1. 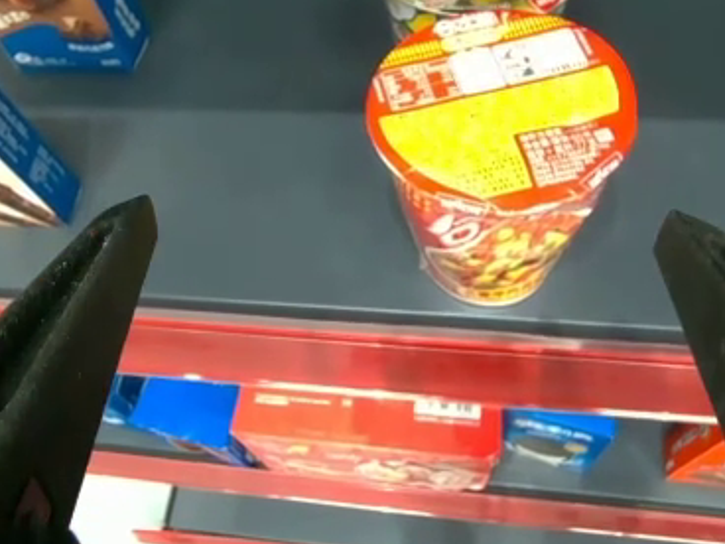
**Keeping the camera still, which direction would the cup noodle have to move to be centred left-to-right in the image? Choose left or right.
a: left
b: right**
a

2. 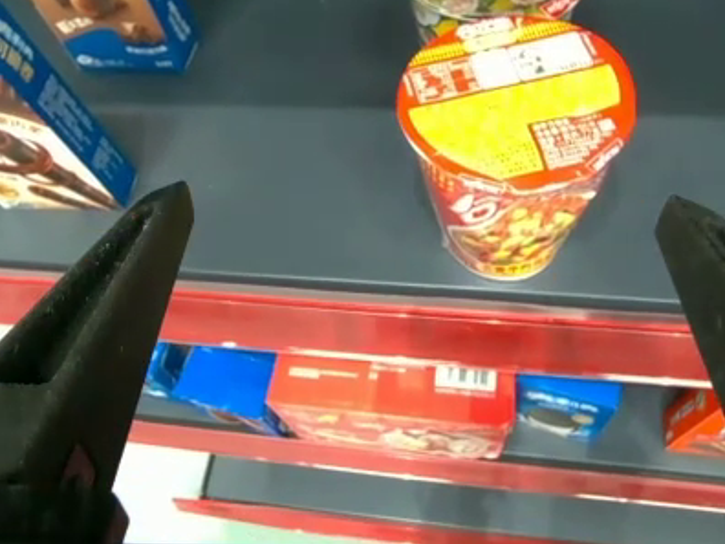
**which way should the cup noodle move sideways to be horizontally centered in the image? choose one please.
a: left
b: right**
a

